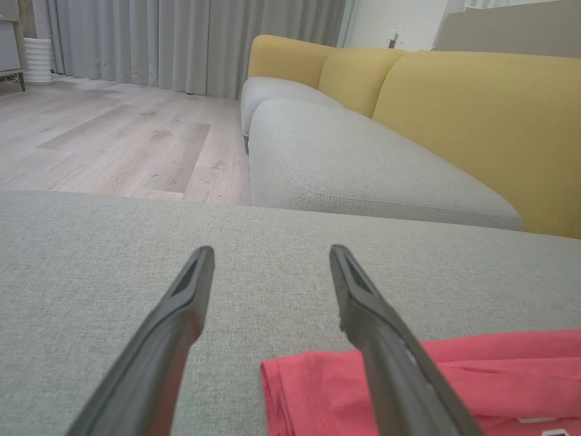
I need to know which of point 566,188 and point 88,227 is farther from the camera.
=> point 566,188
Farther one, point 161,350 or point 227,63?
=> point 227,63
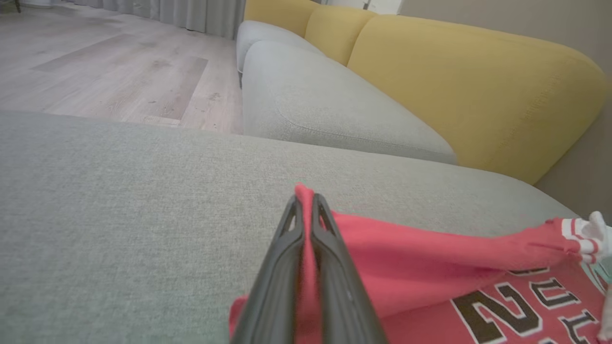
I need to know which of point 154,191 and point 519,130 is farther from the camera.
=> point 519,130
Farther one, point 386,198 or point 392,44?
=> point 392,44
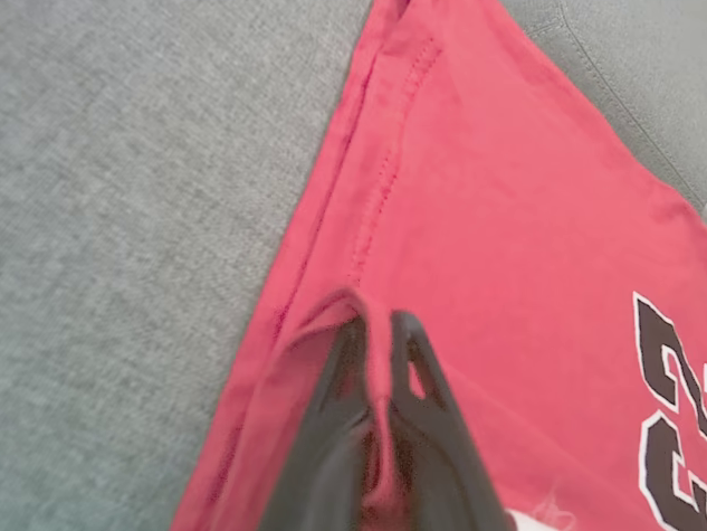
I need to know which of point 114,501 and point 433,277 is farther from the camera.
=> point 433,277
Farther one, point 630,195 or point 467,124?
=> point 630,195
